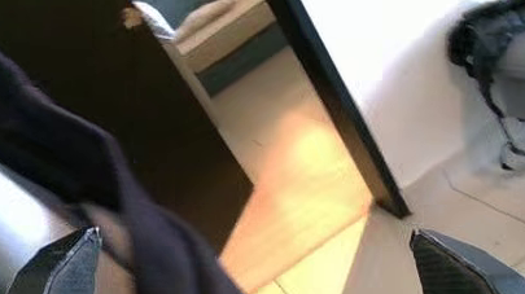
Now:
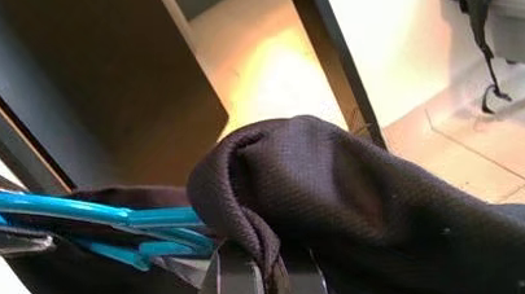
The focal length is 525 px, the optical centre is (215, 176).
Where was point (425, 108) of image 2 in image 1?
[443, 168]
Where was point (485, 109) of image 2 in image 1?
[503, 166]
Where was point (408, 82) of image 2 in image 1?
[424, 144]
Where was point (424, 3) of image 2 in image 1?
[432, 70]
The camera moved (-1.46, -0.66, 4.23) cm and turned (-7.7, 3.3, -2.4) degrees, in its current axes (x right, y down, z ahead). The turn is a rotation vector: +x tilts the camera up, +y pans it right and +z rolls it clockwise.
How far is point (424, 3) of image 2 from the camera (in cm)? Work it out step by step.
Same point in image 1: (432, 70)
Lens distortion: small
With the camera's turn undone = (432, 70) rotated by (7.7, -3.3, 2.4) degrees = (410, 6)
Parallax in x = 410 - 424 = -14 px
Pixels from centre = 410 - 215 = 195 px
Depth = (focal length * move right - pixels from centre * move ahead) / parallax = (525 * (-1.46) - 195 * 4.23) / (-14) = (-766.5 - 824.85) / (-14) = -1591.35 / (-14) = 113.7 cm
